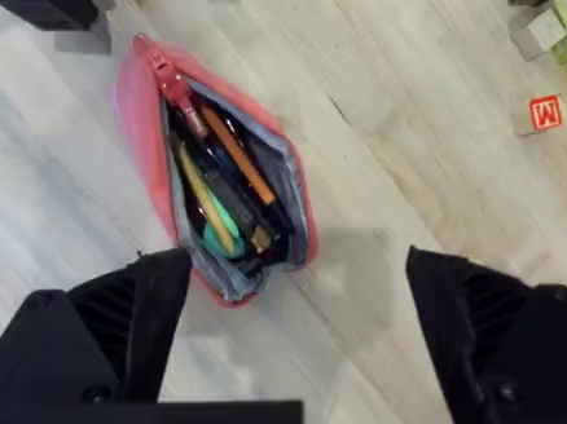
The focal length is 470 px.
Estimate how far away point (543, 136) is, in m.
0.474
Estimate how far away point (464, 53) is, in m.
0.460
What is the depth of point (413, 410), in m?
0.463
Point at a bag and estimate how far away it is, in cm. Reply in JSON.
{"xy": [162, 76], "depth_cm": 32.7}
